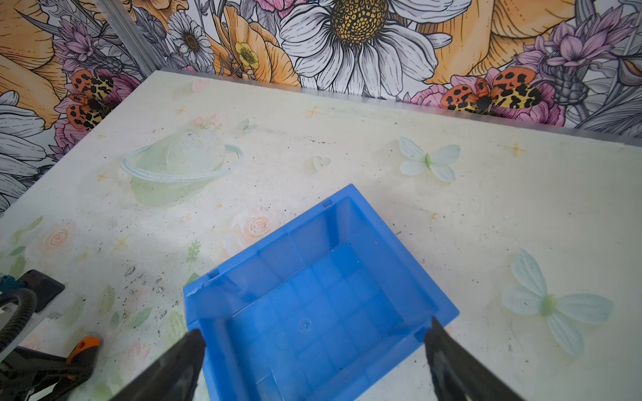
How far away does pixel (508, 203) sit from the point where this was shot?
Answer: I'd say 341 millimetres.
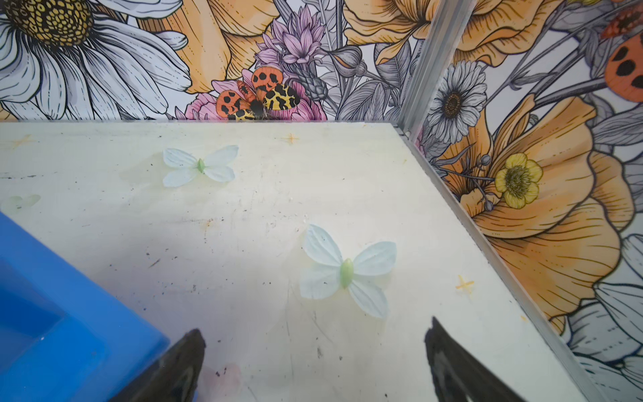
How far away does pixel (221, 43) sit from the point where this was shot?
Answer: I'd say 350 millimetres.
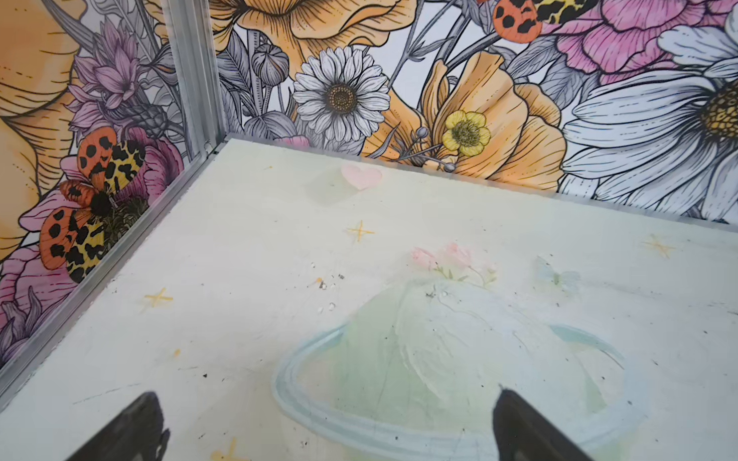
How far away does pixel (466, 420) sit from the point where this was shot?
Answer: I'd say 244 millimetres.
